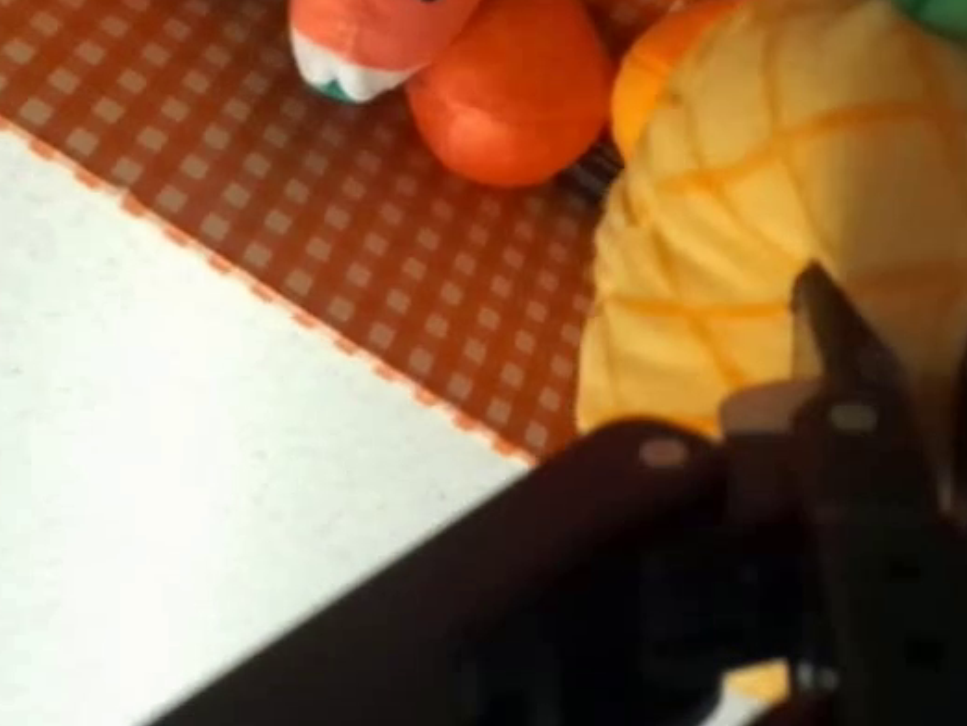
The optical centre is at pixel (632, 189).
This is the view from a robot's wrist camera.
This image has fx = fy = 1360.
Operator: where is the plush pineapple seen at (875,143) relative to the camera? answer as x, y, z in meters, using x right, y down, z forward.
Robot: 0.028, -0.005, 0.157
